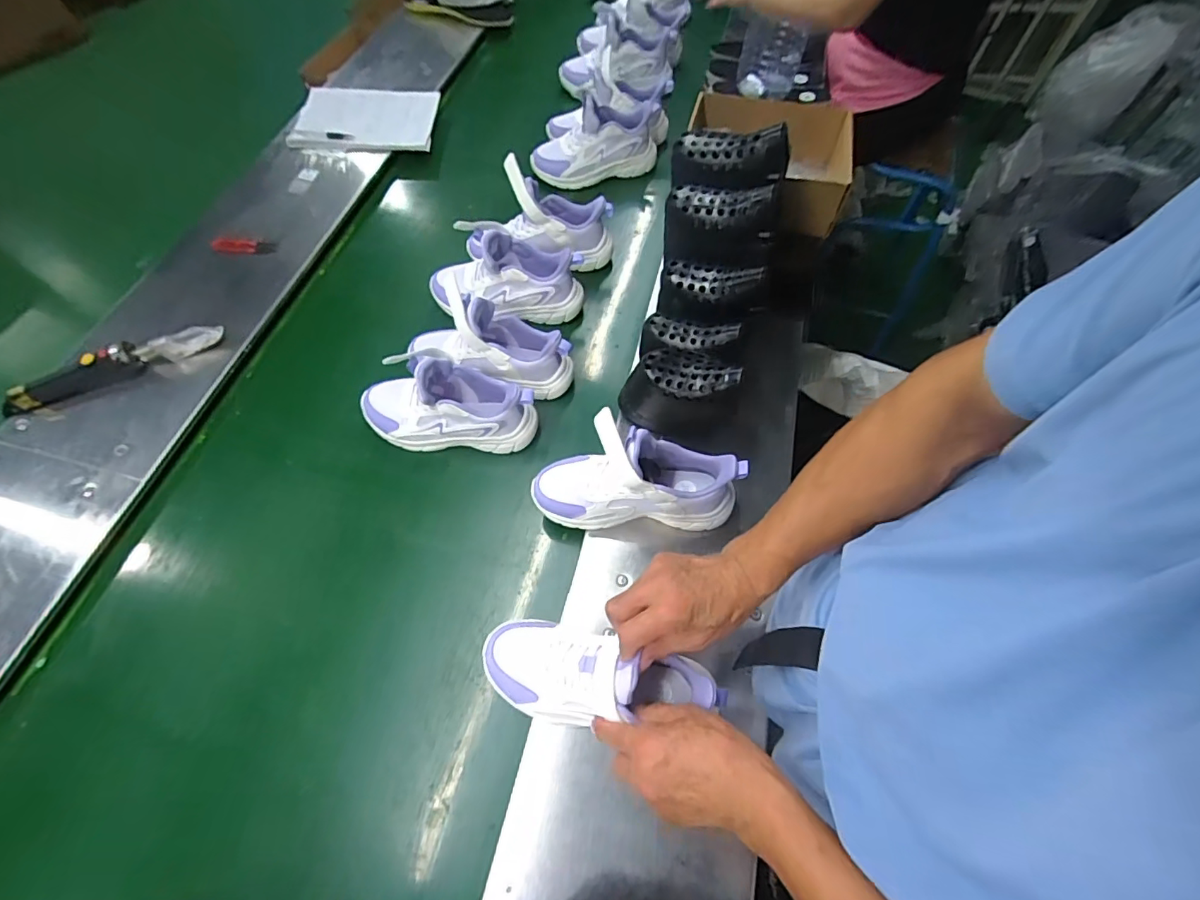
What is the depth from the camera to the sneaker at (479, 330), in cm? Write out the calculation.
Edge pixels: (429, 332), (555, 399)
Actual size across the view ~ 19.6 cm
Size in pixels = sqrt((555 - 429)**2 + (399 - 332)**2) = 143 px
Focal length ~ 510 px
Depth = focal length * actual size / size in pixels = 510 * 19.6 / 143 = 69.9 cm
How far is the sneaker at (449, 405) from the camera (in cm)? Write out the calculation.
Edge pixels: (359, 403), (536, 409)
Actual size across the view ~ 23.4 cm
Size in pixels = sqrt((536 - 359)**2 + (409 - 403)**2) = 177 px
Depth = focal length * actual size / size in pixels = 510 * 23.4 / 177 = 67.4 cm
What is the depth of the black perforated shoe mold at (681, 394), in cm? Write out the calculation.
Edge pixels: (625, 382), (732, 410)
Actual size across the view ~ 13.8 cm
Size in pixels = sqrt((732 - 625)**2 + (410 - 382)**2) = 111 px
Depth = focal length * actual size / size in pixels = 510 * 13.8 / 111 = 63.4 cm
